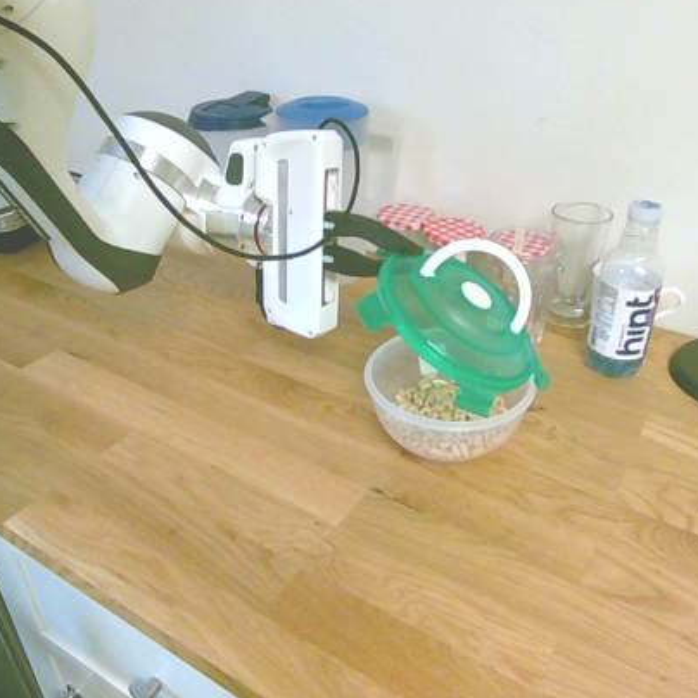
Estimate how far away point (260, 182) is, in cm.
64.6
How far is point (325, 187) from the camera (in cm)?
64.1
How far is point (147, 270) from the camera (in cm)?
63.4
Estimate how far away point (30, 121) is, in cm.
45.7
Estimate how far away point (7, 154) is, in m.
0.462
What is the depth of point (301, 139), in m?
0.615
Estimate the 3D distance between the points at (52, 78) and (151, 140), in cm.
17.3
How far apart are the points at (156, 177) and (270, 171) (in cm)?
10.4
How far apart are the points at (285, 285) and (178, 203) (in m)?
0.130
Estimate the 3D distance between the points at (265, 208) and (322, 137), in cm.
9.5
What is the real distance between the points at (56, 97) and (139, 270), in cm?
19.5
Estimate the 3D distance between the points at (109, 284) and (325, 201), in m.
0.214
